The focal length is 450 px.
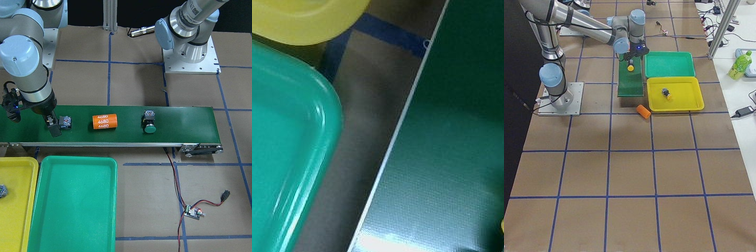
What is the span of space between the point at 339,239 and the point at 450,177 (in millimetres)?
106

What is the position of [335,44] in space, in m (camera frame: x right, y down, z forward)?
(-0.022, -0.043, 0.242)

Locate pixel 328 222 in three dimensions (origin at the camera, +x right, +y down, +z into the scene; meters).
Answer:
(-0.028, 0.055, 0.257)

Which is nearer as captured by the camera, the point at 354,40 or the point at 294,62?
the point at 294,62

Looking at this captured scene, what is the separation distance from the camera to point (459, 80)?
17.1cm

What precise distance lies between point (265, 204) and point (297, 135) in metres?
0.044

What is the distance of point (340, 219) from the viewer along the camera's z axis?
25.6cm

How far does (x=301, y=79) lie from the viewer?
221 mm

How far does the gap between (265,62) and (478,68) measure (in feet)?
0.348

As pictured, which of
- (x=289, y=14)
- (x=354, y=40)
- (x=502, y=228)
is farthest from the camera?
(x=354, y=40)

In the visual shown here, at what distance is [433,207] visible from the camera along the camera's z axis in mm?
179

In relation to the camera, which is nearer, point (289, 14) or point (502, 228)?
point (502, 228)

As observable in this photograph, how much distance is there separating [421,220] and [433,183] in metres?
0.017

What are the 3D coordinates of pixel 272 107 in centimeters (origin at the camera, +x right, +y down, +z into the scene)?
(-5.6, -0.9, 24.8)

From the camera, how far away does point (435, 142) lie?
0.575 ft

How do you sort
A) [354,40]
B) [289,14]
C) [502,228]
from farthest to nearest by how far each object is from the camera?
[354,40]
[289,14]
[502,228]

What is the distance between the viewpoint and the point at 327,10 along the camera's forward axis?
210 millimetres

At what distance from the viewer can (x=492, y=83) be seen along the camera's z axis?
169 millimetres

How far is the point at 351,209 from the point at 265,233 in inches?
1.96

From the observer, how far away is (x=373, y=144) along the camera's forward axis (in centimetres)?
24.8

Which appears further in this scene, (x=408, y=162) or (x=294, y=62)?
(x=294, y=62)

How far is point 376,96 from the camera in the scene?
244 mm

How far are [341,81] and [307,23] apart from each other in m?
0.042
